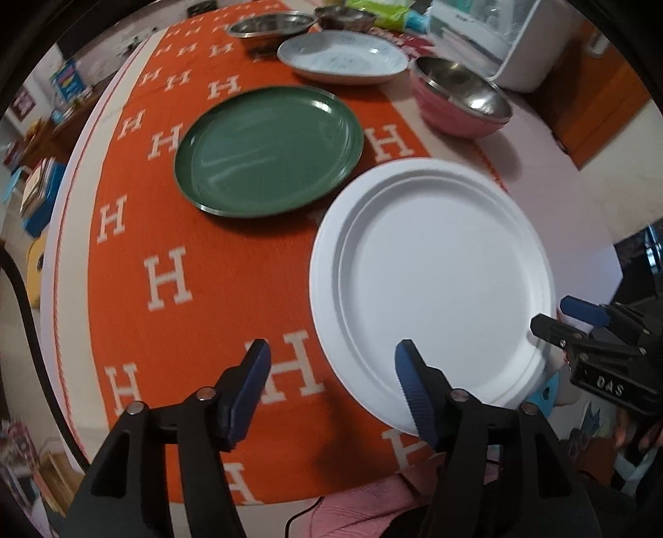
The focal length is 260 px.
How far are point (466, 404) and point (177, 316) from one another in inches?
7.61

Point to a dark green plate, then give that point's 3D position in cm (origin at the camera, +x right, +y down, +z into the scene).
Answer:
[269, 149], at (-5.6, -12.2, 21.0)

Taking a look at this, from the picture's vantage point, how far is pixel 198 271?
182mm

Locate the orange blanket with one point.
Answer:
(165, 231)

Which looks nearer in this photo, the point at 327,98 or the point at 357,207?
the point at 357,207

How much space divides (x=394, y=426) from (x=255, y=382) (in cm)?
10.6

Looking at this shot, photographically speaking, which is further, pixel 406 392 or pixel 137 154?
pixel 137 154

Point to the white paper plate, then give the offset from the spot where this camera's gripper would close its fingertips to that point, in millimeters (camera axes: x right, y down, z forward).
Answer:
[439, 282], offset (85, -34, 56)

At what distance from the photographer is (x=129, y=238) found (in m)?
0.186

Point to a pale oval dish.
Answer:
[341, 56]

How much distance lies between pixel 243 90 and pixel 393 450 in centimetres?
41.1

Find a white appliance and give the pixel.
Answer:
(489, 37)

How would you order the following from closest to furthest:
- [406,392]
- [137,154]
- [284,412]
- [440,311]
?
[406,392] → [284,412] → [440,311] → [137,154]

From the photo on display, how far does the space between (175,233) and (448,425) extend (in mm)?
229

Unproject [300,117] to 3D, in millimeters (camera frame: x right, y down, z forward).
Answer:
(-30, -168, 221)

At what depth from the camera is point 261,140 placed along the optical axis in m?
0.212

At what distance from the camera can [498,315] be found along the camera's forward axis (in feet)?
0.597

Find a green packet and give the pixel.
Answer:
(381, 8)

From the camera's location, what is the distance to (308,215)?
19.9 cm

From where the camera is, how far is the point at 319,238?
0.174 metres

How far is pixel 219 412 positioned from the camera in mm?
68

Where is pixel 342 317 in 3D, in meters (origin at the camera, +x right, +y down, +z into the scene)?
(0.008, 0.024, 0.163)

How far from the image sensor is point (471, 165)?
0.229 meters
